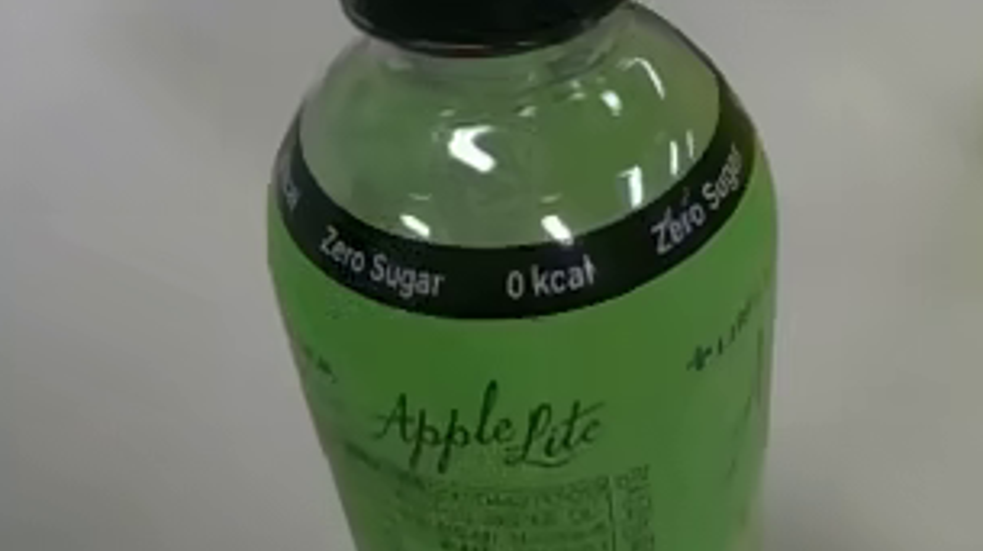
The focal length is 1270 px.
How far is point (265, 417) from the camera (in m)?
0.332
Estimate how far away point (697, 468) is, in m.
0.154
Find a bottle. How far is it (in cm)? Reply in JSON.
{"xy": [520, 285], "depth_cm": 13.0}
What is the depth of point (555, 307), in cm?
13.1
